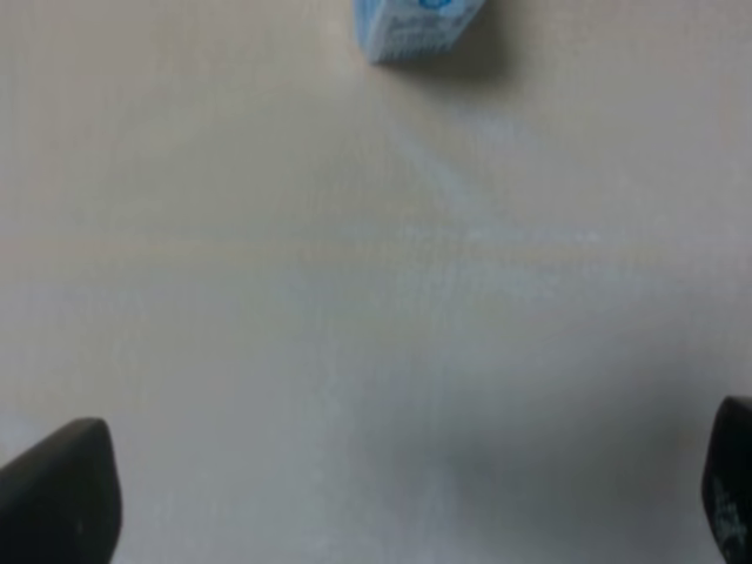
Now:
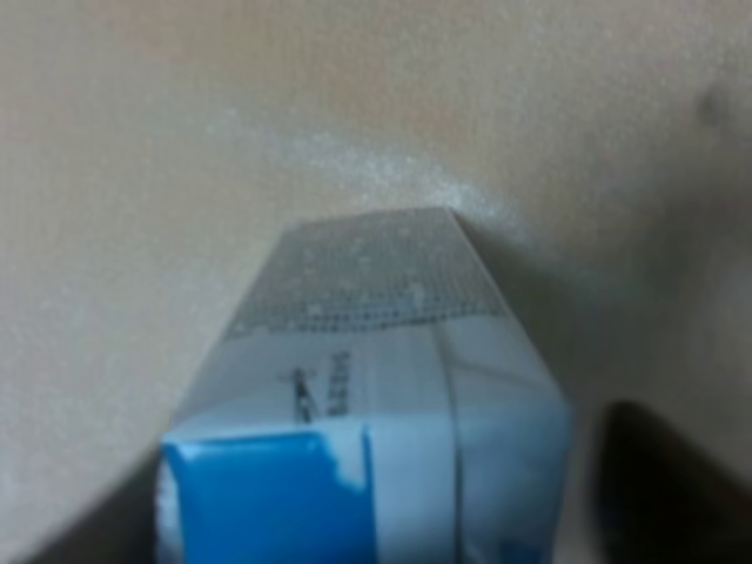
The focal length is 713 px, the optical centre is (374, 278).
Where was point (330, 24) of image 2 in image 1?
out of view
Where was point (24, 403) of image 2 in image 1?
[227, 15]
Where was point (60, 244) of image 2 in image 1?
out of view
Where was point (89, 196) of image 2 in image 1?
out of view
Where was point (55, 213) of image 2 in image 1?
out of view
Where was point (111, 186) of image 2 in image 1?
out of view
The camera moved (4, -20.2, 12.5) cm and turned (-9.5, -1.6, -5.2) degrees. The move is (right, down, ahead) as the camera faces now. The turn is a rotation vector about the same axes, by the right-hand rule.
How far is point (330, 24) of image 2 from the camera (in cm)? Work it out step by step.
Match in image 1: out of view, so can't triangulate
Depth by eye ≈ 15.5 cm
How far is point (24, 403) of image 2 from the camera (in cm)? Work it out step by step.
Match in image 1: (227, 15)
Lens distortion: small
With the camera's turn undone = (227, 15) rotated by (9.5, 1.6, 5.2) degrees = (268, -140)
Parallax in y = -140 − 403 = -543 px
Pixels from centre = -140 − 278 = -418 px
Depth = (focal length × move down − pixels from centre × move ahead) ÷ parallax = (713 × (-20.2) − (-418) × 12.5) ÷ (-543) = (-14402.6 − (-5225)) ÷ (-543) = -9177.6 ÷ (-543) = 16.9 cm
